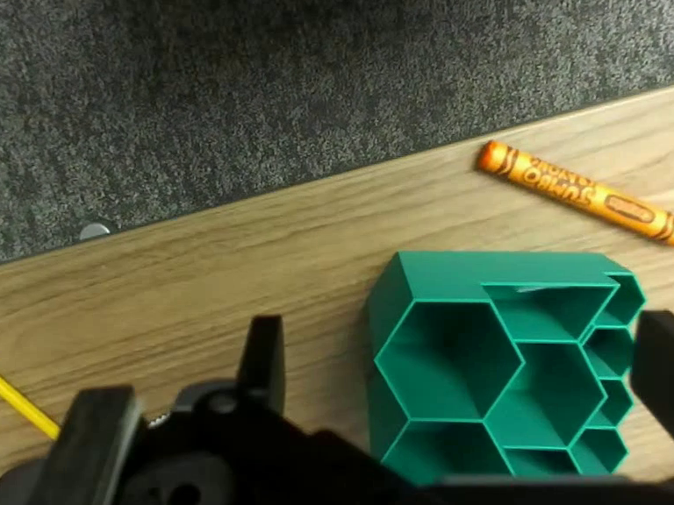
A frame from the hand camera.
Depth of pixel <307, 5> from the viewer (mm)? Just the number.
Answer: 1039
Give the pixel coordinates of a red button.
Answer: Not in frame
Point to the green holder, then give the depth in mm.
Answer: <499, 361>, 274 millimeters
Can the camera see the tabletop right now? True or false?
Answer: True
